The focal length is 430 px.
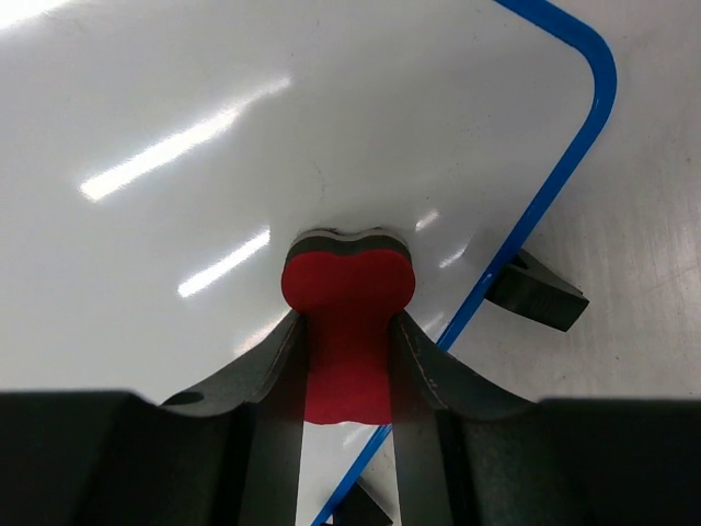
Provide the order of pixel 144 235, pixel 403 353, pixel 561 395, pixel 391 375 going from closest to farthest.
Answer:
pixel 403 353
pixel 391 375
pixel 144 235
pixel 561 395

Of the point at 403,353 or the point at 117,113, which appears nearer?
the point at 403,353

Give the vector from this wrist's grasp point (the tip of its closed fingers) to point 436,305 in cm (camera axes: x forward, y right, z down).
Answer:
(1.0, 3.3, -0.4)

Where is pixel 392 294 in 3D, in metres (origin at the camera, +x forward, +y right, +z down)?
(0.132, 0.013, 0.008)

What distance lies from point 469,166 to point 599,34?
4.9cm

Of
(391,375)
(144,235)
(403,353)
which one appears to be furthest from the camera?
(144,235)

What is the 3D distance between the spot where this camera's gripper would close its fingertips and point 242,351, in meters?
0.050

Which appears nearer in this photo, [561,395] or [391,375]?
[391,375]

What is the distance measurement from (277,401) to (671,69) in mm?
142

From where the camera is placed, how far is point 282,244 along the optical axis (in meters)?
0.148

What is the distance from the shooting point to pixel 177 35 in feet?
0.386

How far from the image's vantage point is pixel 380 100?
0.409 feet

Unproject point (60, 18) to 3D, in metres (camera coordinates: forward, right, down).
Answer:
(0.117, -0.080, -0.069)

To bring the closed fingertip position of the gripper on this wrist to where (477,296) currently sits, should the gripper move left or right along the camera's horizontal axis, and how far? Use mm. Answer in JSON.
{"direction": "right", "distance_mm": 47}

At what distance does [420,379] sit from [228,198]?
0.090 meters

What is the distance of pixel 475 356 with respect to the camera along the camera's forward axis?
0.177m

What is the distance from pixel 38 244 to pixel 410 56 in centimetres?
14.0

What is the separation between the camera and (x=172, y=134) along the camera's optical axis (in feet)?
0.430

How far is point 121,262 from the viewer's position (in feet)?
0.501

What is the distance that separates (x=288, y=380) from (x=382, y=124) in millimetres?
80

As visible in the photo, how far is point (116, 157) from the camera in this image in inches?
5.32

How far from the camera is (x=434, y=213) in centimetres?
14.2

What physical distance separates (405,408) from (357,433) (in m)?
0.112

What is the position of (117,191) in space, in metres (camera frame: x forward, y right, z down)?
(0.140, -0.077, -0.026)

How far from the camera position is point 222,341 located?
0.169 metres

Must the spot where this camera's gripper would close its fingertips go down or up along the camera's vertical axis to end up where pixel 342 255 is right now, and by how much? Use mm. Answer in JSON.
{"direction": "up", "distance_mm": 21}

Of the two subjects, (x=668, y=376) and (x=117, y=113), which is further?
(x=668, y=376)
